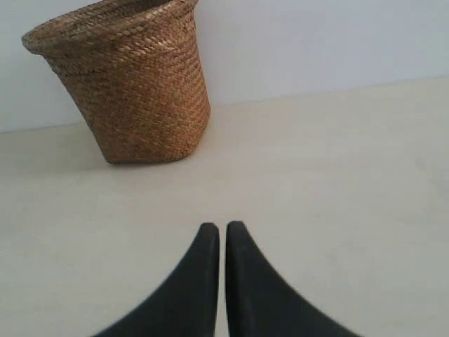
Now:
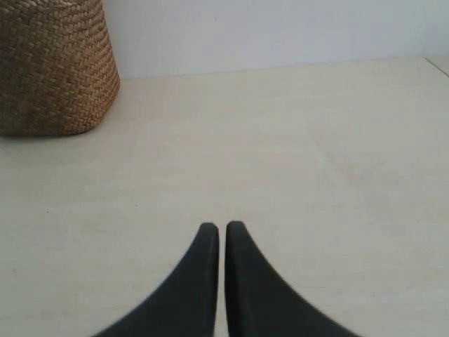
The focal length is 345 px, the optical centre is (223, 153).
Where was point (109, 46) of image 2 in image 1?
[203, 80]
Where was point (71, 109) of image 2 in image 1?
[171, 139]
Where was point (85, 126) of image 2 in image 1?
[182, 153]
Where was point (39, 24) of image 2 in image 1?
[147, 68]
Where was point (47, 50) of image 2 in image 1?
[153, 90]
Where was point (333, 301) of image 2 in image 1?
out of view
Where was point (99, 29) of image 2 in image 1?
[195, 67]
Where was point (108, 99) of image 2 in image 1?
[201, 128]
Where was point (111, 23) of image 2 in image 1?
[203, 58]
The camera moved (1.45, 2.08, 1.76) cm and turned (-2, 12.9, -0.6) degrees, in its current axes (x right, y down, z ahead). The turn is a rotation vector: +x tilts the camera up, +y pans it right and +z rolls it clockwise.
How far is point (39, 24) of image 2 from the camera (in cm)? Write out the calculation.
Same point in image 1: (147, 68)
Lens distortion: small
Without the rotation = (147, 68) rotated by (2, -12.9, 0.6) degrees = (60, 46)
Parallax in y = 46 - 24 = 22 px
Pixels from centre = 46 - 153 = -107 px
Depth = (focal length · move down - pixels from centre · move ahead) / parallax = (345 · 2.08 - (-107) · 1.76) / 22 = (717.6 - (-188.32)) / 22 = 905.92 / 22 = 41.2 cm
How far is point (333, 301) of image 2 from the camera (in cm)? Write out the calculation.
Same point in image 1: out of view, so can't triangulate
Estimated depth ≈ 27.6 cm
